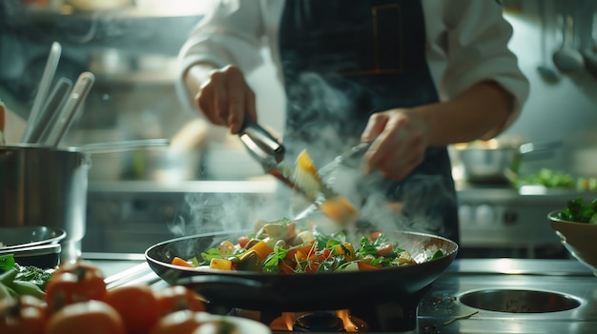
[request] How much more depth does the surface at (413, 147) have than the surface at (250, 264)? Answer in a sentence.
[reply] In this image, the surface at (413, 147) is behind the surface at (250, 264) by roughly 233 millimetres.
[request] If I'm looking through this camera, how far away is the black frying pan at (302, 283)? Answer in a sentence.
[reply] Judging by eye, the black frying pan at (302, 283) is 918 millimetres from the camera.
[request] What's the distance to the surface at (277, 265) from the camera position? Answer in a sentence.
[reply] From where the picture was taken, the surface at (277, 265) is about 1058 millimetres away.
